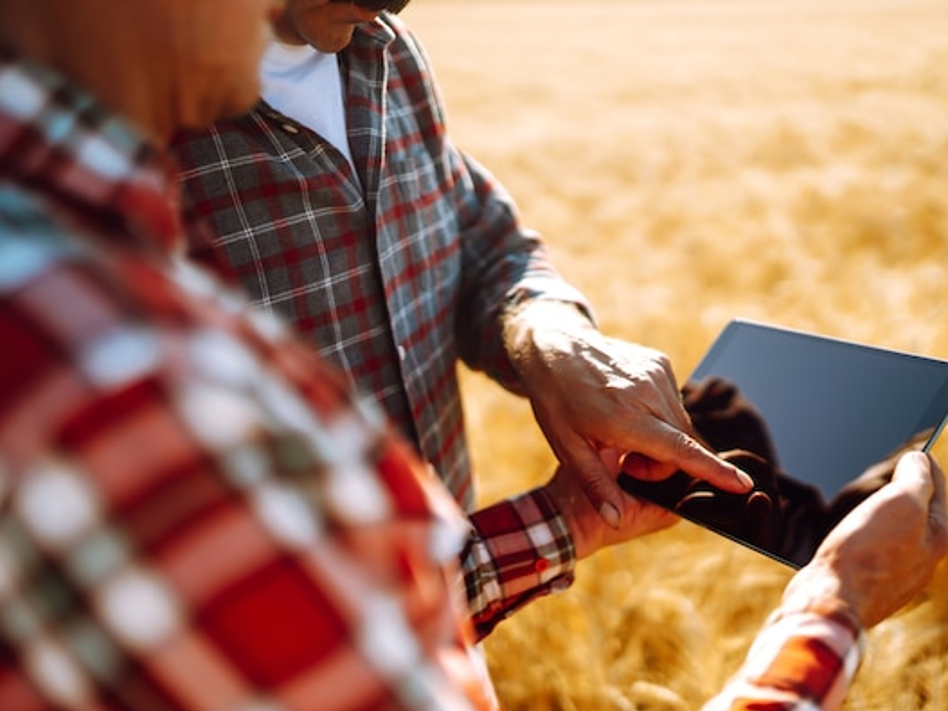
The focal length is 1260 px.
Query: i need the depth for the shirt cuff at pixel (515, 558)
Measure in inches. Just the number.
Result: 37.3
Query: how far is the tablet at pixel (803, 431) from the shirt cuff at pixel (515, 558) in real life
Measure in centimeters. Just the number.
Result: 24.5
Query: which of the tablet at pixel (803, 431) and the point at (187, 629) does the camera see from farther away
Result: tablet at pixel (803, 431)
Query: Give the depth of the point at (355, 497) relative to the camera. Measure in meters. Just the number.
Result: 0.572
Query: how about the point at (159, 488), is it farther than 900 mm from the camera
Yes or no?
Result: no
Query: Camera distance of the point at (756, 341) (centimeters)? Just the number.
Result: 105.2
